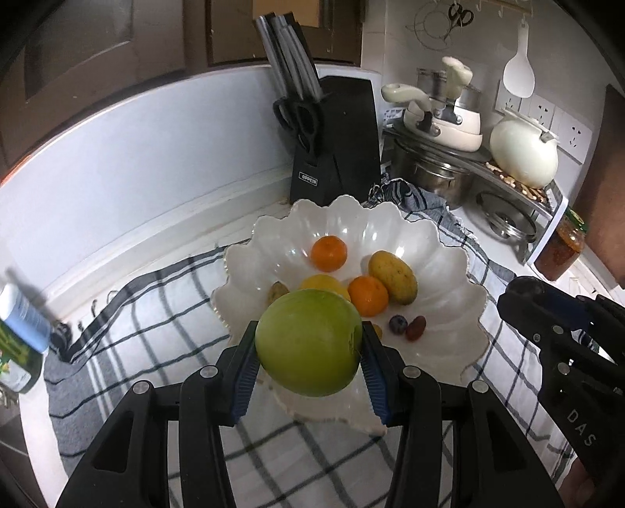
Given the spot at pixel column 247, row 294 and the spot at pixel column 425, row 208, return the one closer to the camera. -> The spot at pixel column 247, row 294.
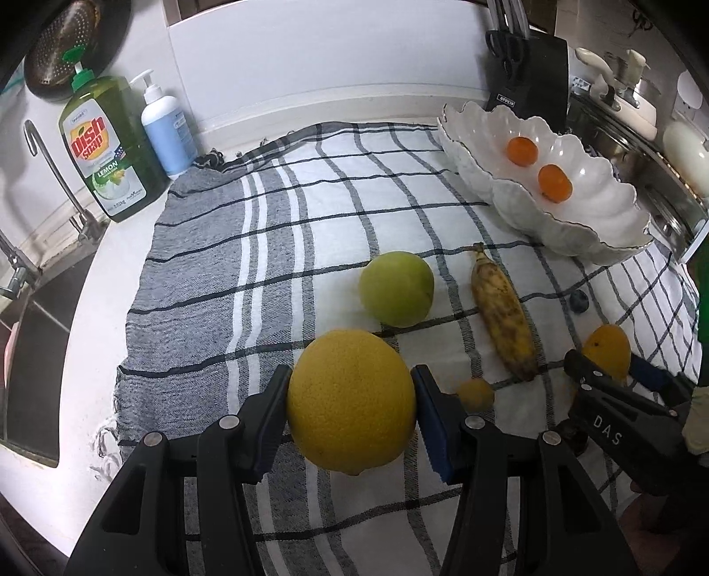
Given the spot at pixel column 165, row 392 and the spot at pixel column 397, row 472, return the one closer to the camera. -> The spot at pixel column 397, row 472.
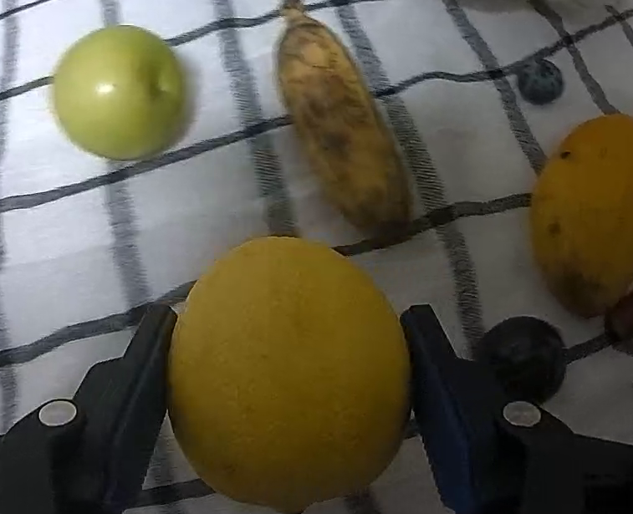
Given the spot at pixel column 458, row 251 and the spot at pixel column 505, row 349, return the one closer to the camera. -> The spot at pixel column 505, row 349.
